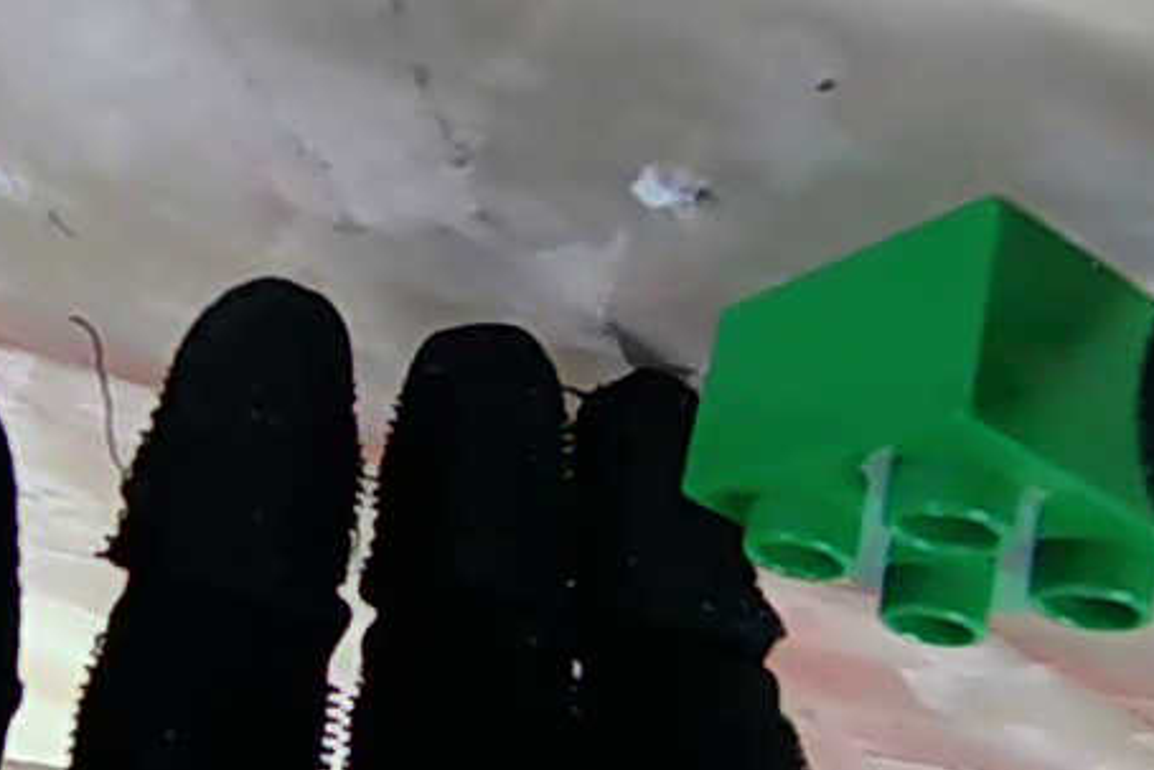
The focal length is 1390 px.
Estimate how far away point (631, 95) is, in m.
0.11
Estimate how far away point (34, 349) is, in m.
0.20
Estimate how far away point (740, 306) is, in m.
0.12
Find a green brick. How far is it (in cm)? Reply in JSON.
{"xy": [913, 445], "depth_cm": 9.3}
